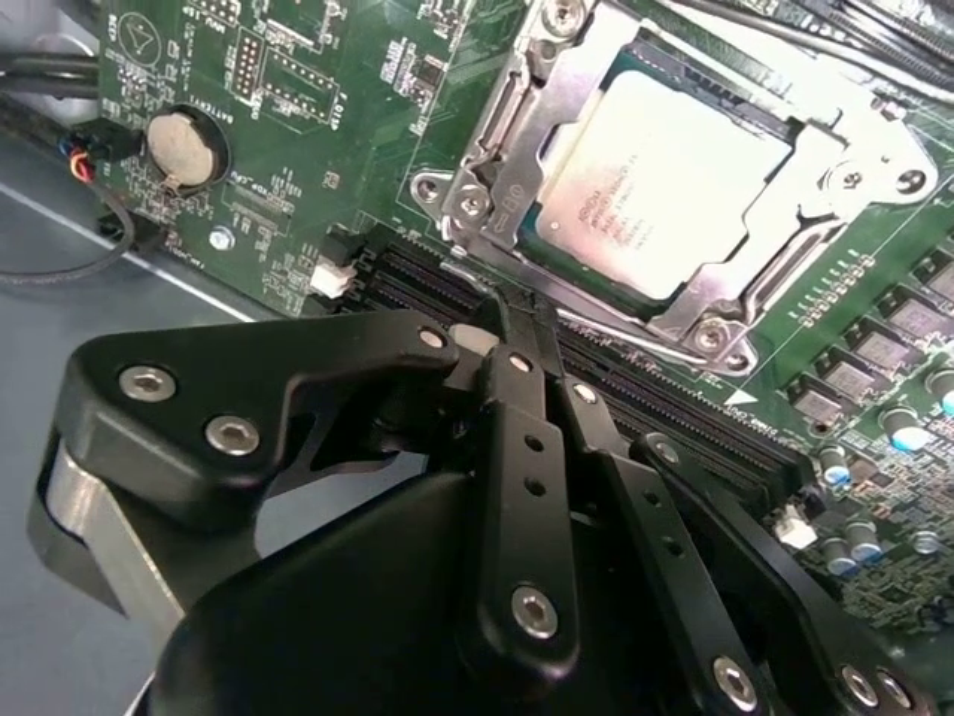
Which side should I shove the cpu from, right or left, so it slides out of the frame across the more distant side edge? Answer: right
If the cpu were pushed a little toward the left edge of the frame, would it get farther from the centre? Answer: no
